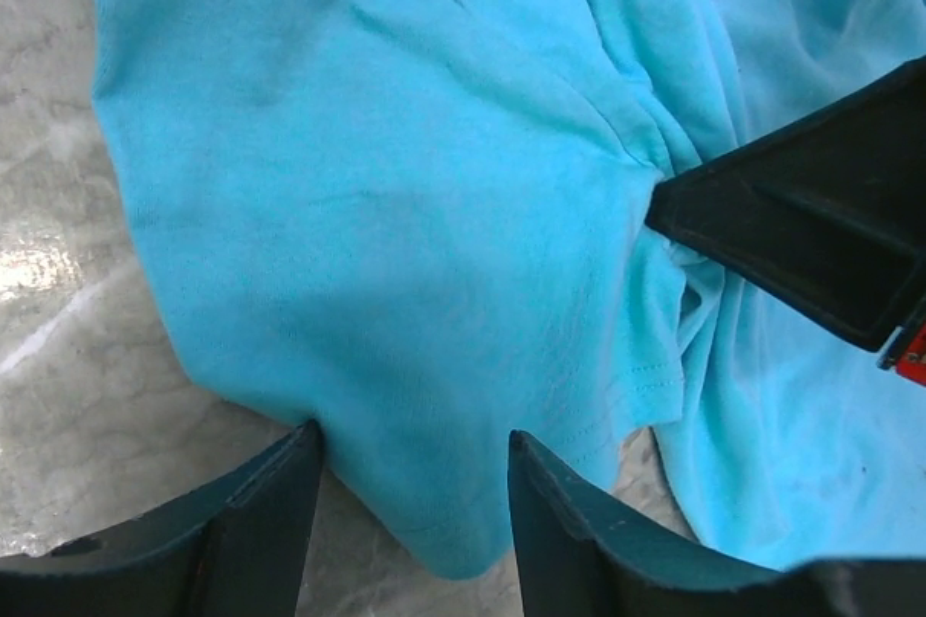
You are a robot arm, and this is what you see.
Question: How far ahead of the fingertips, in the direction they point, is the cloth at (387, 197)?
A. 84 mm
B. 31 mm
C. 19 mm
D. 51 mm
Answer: D. 51 mm

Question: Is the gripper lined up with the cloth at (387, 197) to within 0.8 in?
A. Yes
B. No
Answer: B. No

